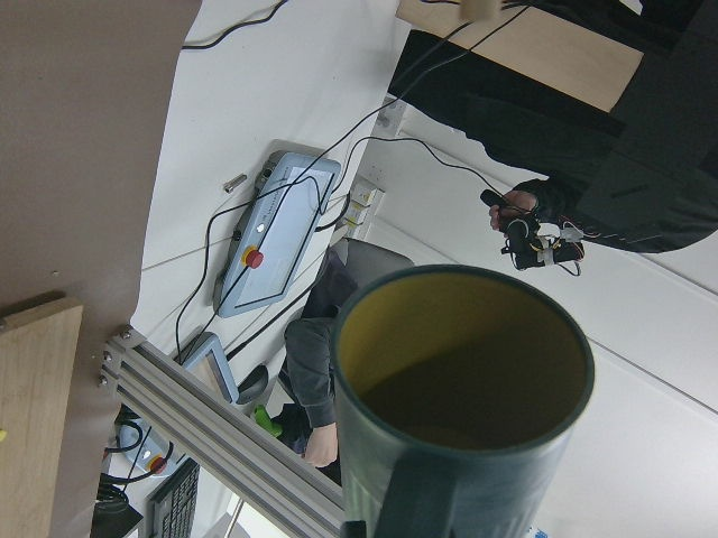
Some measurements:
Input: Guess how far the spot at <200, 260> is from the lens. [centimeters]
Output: Roughly 78.1 cm from the viewpoint.
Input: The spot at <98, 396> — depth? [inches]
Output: It's about 21.1 in away.
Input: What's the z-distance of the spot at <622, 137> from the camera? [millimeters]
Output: Estimated at 814 mm.
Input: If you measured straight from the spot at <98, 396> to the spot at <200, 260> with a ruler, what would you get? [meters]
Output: About 0.287 m, straight-line.
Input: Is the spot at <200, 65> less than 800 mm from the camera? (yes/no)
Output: Yes.
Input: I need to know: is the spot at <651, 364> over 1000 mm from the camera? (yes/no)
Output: Yes.
